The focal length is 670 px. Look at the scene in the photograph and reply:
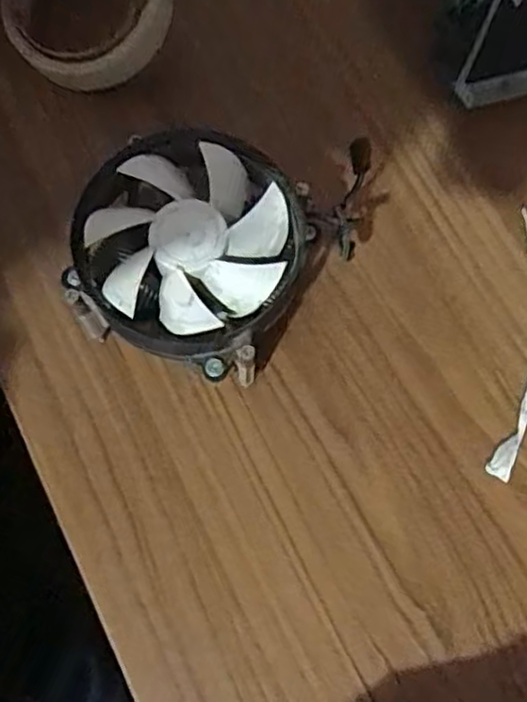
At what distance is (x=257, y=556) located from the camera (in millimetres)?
303

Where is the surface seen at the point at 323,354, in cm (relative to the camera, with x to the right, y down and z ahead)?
(3.0, 0.3, 33.2)

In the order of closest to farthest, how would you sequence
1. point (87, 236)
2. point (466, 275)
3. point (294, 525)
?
point (87, 236) → point (294, 525) → point (466, 275)

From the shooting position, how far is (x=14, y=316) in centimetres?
33.2

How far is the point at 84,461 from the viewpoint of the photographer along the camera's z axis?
0.31 metres

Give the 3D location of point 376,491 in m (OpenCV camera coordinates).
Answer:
(0.053, 0.067, 0.313)

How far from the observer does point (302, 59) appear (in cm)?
39.0

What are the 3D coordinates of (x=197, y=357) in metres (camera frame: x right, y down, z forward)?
(-0.028, 0.003, 0.280)

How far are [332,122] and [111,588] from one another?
0.27 metres

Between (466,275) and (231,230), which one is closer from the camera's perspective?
(231,230)

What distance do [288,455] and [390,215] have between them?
138mm

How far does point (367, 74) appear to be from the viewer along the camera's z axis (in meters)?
0.38

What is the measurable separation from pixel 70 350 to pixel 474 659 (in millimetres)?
236

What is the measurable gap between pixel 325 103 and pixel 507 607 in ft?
0.90

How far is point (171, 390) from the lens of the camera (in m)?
0.33

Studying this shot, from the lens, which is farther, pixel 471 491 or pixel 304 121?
pixel 304 121

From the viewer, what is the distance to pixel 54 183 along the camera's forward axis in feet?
1.16

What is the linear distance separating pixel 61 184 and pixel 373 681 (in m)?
0.29

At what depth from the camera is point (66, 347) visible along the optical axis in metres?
0.33

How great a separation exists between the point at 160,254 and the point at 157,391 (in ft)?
0.26

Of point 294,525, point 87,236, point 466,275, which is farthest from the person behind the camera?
point 466,275

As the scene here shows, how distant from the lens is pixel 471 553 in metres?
0.30

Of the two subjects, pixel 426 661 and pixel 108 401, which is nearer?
pixel 426 661
